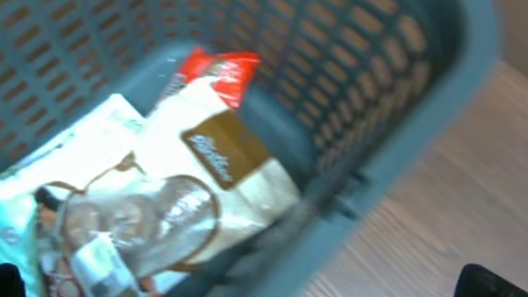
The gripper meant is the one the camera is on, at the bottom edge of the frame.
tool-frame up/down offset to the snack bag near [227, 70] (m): 0.072 down
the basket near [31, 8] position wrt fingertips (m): 0.154 left, 0.009 up, 0.277 forward
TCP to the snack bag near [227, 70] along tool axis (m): 0.372
